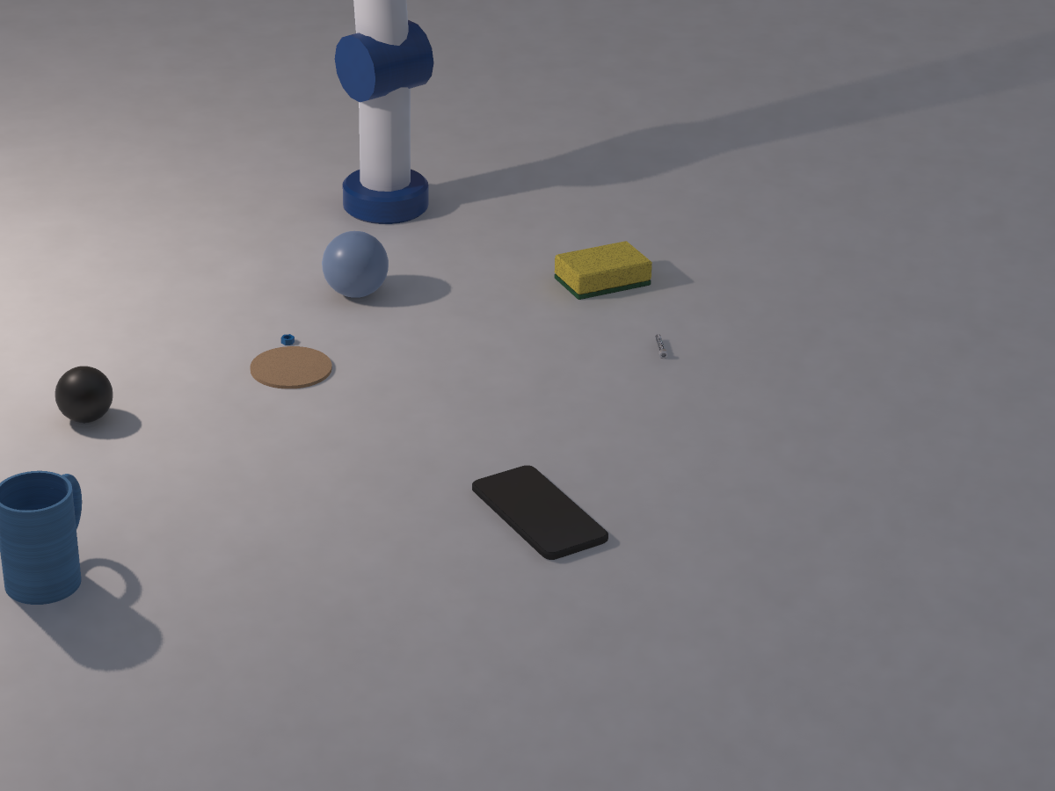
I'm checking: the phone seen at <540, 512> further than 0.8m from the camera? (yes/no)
Yes
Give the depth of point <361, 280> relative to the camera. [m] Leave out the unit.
2.26
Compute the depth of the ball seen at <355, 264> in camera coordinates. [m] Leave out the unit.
2.26
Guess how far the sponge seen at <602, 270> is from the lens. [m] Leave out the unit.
2.31
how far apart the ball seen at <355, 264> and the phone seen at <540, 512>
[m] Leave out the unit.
0.47
